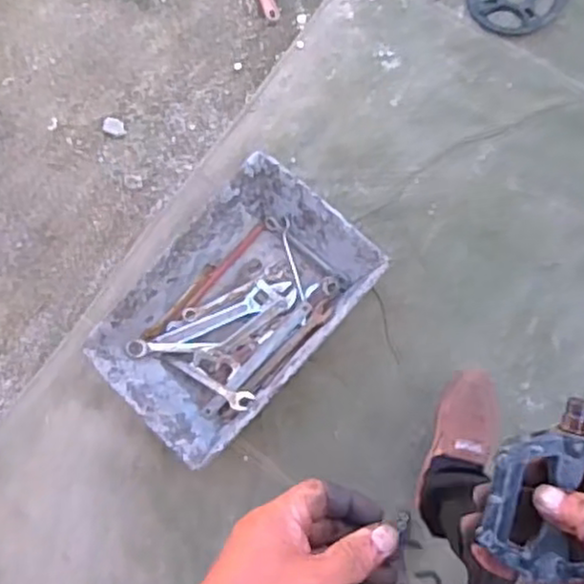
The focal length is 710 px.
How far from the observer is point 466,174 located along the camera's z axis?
4.270 ft

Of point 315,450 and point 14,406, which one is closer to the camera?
point 315,450

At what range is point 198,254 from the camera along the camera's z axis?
1.282 m

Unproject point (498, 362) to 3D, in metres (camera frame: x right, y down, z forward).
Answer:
(0.357, 0.122, 1.225)

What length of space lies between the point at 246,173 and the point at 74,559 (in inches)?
30.55

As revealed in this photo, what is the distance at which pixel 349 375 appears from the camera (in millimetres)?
1250

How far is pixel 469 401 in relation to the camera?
1.082 m

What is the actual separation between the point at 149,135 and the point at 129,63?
15.2cm

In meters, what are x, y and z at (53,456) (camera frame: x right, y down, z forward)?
(-0.450, 0.312, 1.333)

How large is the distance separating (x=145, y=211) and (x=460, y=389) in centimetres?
69.9

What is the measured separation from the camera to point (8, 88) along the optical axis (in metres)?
1.467

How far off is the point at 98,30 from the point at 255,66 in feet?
1.089

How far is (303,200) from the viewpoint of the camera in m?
1.243

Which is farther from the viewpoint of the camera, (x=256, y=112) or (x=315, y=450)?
(x=256, y=112)

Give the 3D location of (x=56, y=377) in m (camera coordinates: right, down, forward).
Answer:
(-0.456, 0.166, 1.374)

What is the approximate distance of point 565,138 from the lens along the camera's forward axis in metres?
1.291

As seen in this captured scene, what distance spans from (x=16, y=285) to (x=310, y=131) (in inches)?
25.75

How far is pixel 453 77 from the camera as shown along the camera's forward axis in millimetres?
1338

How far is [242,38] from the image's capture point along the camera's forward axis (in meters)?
1.423

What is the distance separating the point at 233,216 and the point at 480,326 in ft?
1.580
